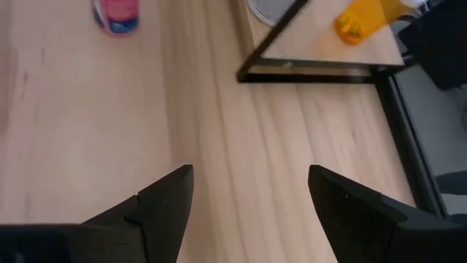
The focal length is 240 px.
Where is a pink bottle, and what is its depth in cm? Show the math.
Position in the image: (115, 12)
Opposite edges: (94, 17), (138, 17)
Apparent size = 138 - 94 = 44 px
Physical size ~ 3.7 cm
Depth = focal length * physical size / apparent size = 240 * 3.7 / 44 = 20.2 cm
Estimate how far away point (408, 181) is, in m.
0.29
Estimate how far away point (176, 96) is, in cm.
21.7
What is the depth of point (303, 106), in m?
0.27
